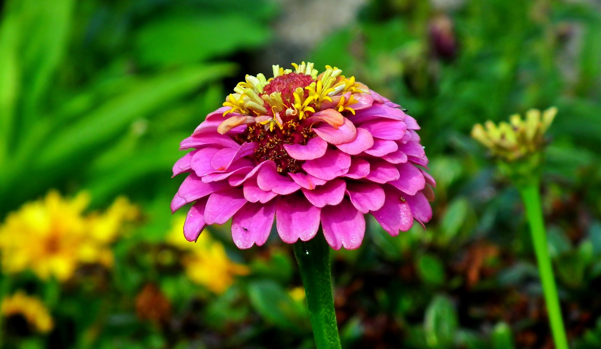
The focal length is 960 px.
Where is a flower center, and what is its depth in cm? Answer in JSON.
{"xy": [288, 109], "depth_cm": 23.2}
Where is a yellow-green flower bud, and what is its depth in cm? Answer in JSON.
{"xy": [517, 143], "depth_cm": 28.0}
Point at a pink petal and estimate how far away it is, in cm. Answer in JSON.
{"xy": [208, 141], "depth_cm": 23.7}
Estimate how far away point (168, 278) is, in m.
0.42
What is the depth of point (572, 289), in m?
0.32
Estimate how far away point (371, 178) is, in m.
0.22
